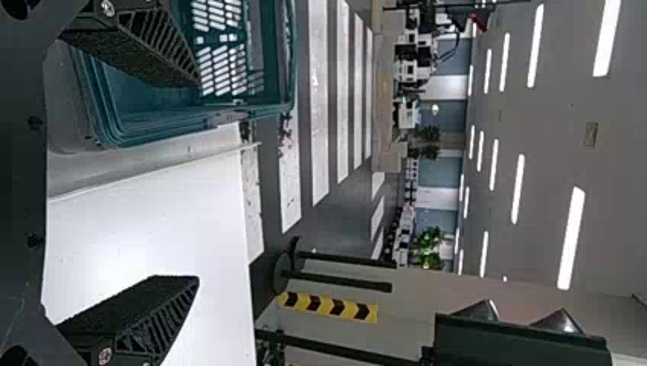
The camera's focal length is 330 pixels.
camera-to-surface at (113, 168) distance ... 0.34 metres.
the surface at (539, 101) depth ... 5.02 metres.
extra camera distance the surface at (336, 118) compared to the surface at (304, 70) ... 1.07 metres.
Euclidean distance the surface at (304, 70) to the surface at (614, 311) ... 3.02 metres.
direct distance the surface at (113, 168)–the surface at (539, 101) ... 5.97 metres.
